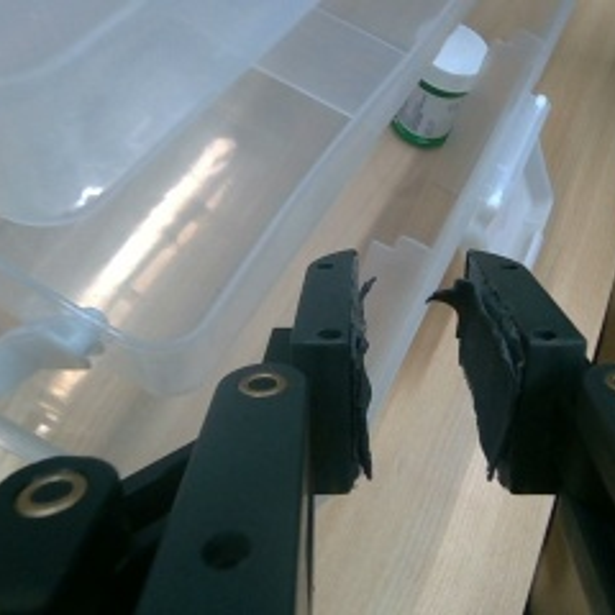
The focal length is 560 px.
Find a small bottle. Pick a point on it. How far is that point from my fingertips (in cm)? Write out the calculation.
Where the fingertips would meet: pixel (395, 283), depth ≈ 10.8 cm
Small bottle: pixel (442, 85), depth ≈ 28.4 cm
Forward = object depth − fingertip depth = 28.4 − 10.8 = 17.6 cm
Right of the fingertips ≈ 3.1 cm
Down from the fingertips ≈ -10.9 cm
Straight-line distance = √(forward² + right² + down²) = √(17.6² + 3.1² + (-10.9)²) = 20.9 cm
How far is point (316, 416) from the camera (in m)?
0.081
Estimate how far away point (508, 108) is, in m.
0.209
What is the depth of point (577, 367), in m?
0.079
